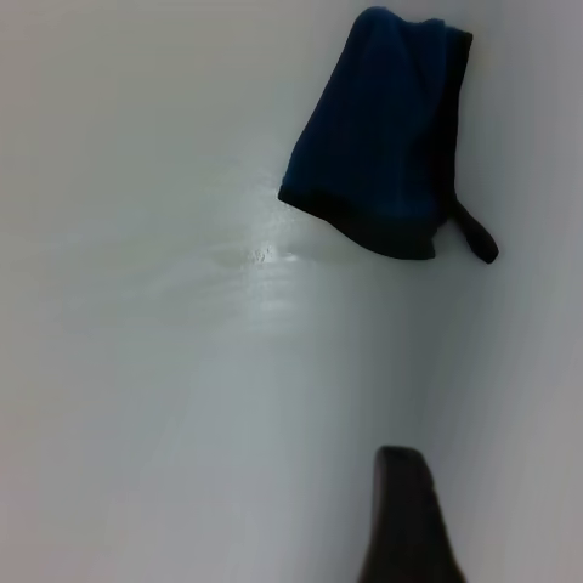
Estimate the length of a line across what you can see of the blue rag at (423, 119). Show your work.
Physical span ≈ 12.9 cm
Edge pixels: (378, 251), (455, 30)
Apparent span = √((455 - 378)² + (251 - 30)²) = 234 px
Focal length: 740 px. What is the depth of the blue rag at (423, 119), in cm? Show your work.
Distance from the camera = focal length × physical span / apparent span = 740 × 12.9 / 234 = 40.8 cm
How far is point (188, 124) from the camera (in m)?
0.43
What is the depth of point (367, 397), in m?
0.46
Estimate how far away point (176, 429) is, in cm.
46.2
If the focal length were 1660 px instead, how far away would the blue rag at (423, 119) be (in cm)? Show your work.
Distance from the camera = focal length × physical span / apparent span = 1660 × 12.9 / 234 = 91.5 cm
